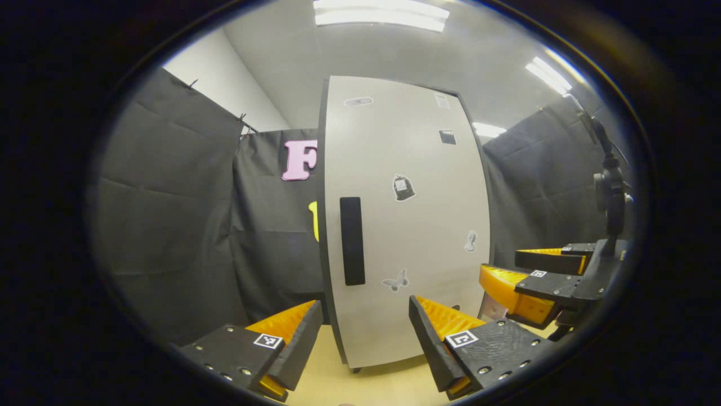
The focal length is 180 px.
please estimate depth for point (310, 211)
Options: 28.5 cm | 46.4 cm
46.4 cm
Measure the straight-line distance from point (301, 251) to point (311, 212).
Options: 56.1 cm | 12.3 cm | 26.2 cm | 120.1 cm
12.3 cm
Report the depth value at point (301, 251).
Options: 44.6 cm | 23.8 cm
44.6 cm
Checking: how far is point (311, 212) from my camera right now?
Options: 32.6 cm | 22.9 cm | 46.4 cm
46.4 cm
